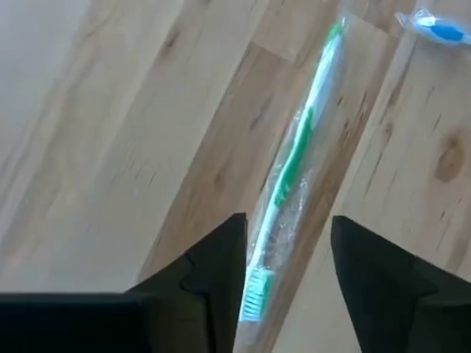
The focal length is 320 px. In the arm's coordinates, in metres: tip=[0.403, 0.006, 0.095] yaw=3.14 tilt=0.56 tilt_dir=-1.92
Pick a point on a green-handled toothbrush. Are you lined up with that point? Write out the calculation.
Green-handled toothbrush: pixel (260, 275)
Spot straight below the gripper: (251, 234)
Gap right in the image ≈ 0.005 m
Gap up in the image ≈ -0.023 m
Image right, in the arm's axes = (cos(yaw), sin(yaw)) = (cos(3.14), sin(3.14)) = (-1.000, 0.002)
Image up, in the arm's axes = (-sin(yaw), cos(yaw)) = (-0.002, -1.000)
Move = gap right · image right + gap up · image up = 0.005 · (-1.000, 0.002) + (-0.023) · (-0.002, -1.000) = (-0.005, 0.023) m
Goal = tip + move = (0.403, 0.006) + (-0.005, 0.023) = (0.398, 0.029) m
Length of the move = √((-0.005)² + 0.023²) = 0.024 m
Lined up (within 0.02 m)? 0.024 ≥ 0.02, so no
